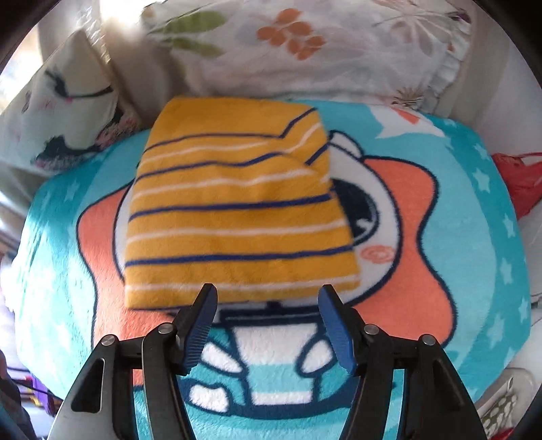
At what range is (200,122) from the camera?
205 millimetres

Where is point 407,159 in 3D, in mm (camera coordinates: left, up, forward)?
(-197, 103, 232)

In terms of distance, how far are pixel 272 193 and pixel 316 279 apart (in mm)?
70

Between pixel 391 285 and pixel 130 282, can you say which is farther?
pixel 391 285

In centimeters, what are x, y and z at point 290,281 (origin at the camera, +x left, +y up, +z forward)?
(-1.5, -3.2, 13.8)

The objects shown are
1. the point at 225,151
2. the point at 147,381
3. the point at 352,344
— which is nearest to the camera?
the point at 147,381

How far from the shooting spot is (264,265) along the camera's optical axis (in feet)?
0.47

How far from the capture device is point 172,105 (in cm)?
24.1

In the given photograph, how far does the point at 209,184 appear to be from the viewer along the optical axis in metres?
0.16

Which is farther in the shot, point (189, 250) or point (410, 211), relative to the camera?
point (410, 211)

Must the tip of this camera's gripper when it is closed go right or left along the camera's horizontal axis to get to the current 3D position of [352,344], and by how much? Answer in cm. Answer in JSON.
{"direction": "right", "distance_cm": 3.2}

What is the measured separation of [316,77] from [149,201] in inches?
10.75

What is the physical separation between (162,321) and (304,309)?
5.68 inches

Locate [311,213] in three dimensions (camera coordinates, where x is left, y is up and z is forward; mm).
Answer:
(-32, 14, 150)

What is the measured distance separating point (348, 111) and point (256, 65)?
0.15 meters

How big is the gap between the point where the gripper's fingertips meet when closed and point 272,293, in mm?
12

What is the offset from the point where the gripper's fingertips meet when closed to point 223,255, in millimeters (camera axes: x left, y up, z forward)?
(32, 21, 14)

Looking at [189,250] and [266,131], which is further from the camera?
[266,131]

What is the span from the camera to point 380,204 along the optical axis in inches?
8.38

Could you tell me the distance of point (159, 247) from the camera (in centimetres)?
14.7

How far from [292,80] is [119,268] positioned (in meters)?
0.34

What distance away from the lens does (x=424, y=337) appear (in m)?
0.06

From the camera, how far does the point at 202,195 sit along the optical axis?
159 millimetres

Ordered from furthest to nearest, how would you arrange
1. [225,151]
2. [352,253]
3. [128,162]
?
[128,162]
[225,151]
[352,253]

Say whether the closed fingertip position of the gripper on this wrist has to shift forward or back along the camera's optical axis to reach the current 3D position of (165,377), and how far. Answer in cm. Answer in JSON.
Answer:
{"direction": "back", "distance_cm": 8.0}

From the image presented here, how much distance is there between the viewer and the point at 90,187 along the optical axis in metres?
0.27

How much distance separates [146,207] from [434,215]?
318 millimetres
